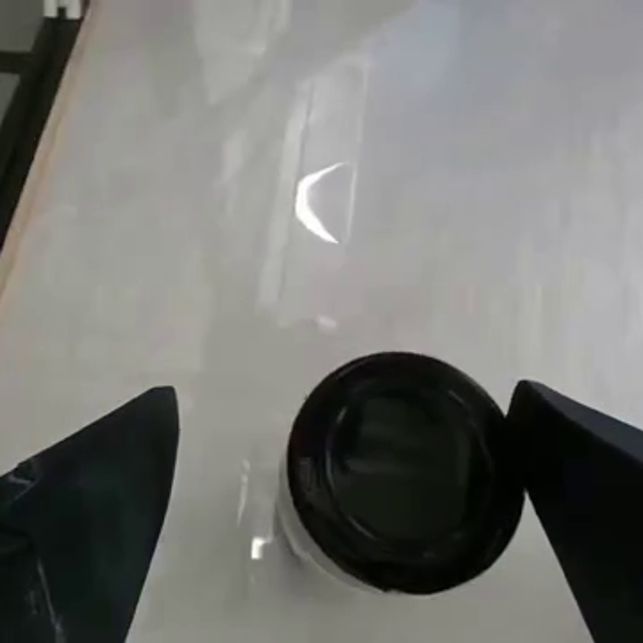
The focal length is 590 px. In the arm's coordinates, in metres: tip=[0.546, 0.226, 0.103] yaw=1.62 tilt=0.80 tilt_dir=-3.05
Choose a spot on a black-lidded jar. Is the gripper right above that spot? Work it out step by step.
Black-lidded jar: pixel (400, 474)
Going straight down, the gripper lands at: (358, 431)
Gap right in the image: about 0.009 m
Gap up in the image: about -0.008 m
Image right, in the arm's axes = (cos(yaw), sin(yaw)) = (cos(1.62), sin(1.62)) = (-0.049, 0.999)
Image up, in the arm's axes = (-sin(yaw), cos(yaw)) = (-0.999, -0.049)
Move = gap right * image right + gap up * image up = 0.009 * (-0.049, 0.999) + (-0.008) * (-0.999, -0.049) = (0.008, 0.009) m
Goal = tip + move = (0.546, 0.226) + (0.008, 0.009) = (0.554, 0.235) m
Length of the move = sqrt(0.008^2 + 0.009^2) = 0.012 m
Lined up (within 0.02 m)? 0.012 < 0.02, so yes
